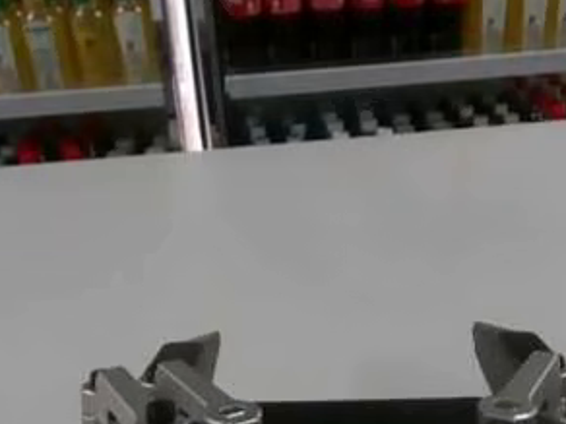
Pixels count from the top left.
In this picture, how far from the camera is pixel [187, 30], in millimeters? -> 953mm.
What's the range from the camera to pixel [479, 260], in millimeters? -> 413mm.
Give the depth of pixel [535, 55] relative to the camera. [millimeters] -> 1100mm.
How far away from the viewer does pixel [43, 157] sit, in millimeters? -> 1189mm.
